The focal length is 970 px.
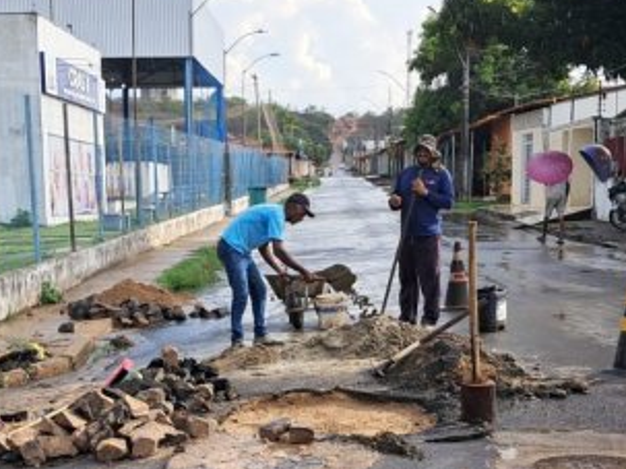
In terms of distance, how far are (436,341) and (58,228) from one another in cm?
747

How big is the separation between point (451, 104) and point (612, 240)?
28554mm

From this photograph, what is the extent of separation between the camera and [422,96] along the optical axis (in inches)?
2156

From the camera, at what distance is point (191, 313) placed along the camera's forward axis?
35.6 feet

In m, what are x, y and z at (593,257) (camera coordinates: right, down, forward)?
(4.88, 0.40, 17.08)

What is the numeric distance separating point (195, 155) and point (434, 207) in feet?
56.0

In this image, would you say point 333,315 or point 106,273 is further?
point 106,273

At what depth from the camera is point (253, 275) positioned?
8.65 meters

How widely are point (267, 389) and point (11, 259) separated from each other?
16.4 ft

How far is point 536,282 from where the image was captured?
1318cm

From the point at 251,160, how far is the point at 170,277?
30139mm

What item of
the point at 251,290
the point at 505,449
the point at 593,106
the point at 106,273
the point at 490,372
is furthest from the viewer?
the point at 593,106

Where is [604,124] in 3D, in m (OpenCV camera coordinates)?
(8.03, -3.02, 27.18)

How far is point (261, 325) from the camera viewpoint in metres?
8.90

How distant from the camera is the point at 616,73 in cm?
2171

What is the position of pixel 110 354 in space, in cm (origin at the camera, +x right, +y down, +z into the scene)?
(-183, 108, 871)

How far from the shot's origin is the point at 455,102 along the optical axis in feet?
156

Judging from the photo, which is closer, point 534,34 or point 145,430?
point 145,430

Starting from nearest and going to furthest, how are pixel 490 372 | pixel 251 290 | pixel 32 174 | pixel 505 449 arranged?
pixel 505 449, pixel 490 372, pixel 251 290, pixel 32 174

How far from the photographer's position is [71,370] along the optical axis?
26.3ft

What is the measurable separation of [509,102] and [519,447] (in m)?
40.8

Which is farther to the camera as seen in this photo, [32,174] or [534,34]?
[534,34]

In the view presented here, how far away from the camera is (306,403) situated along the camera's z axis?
6442 millimetres
